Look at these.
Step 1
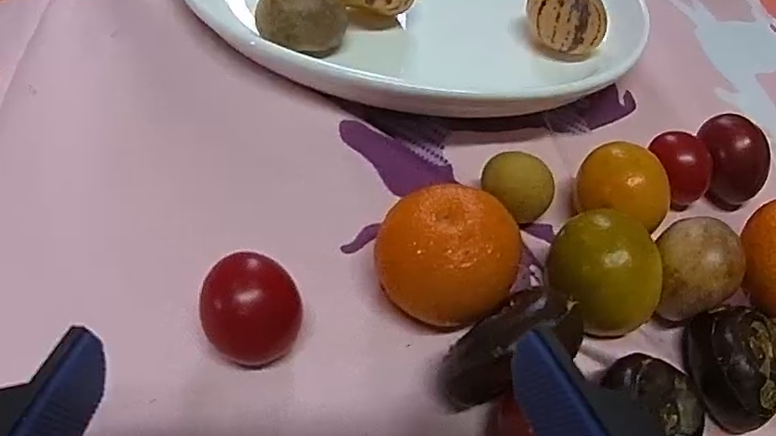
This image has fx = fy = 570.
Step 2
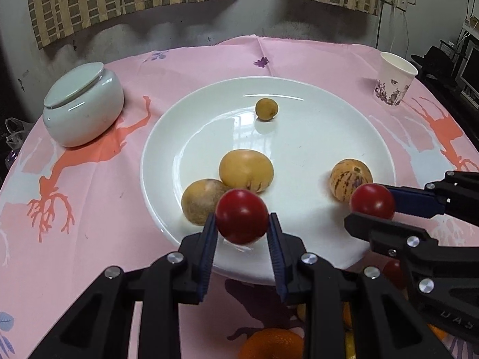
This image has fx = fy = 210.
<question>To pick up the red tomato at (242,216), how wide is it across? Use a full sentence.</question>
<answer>The estimated width of the red tomato at (242,216) is 0.029 m.</answer>
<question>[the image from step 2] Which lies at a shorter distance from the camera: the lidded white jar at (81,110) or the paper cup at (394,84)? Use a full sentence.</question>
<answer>In the depth comparison of the lidded white jar at (81,110) and the paper cup at (394,84), the closer one is the lidded white jar.</answer>
